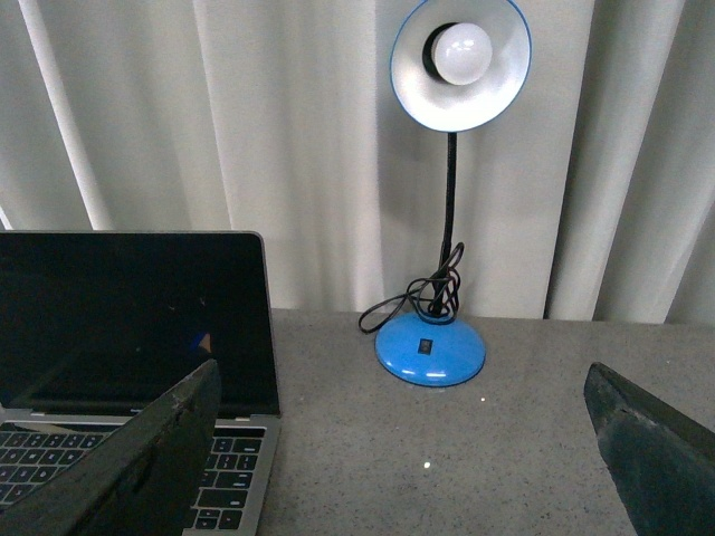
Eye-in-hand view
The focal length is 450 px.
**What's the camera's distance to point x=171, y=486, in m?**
0.079 m.

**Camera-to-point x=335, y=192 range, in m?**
0.576 m.

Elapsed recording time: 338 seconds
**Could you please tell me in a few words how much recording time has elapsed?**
338 seconds

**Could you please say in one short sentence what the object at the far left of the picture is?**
It is an open laptop with a dark screen.

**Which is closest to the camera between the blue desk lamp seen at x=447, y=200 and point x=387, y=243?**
The blue desk lamp seen at x=447, y=200.

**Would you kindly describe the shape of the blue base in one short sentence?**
The blue base is round, like a disc.

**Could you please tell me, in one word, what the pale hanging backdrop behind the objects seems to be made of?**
Fabric

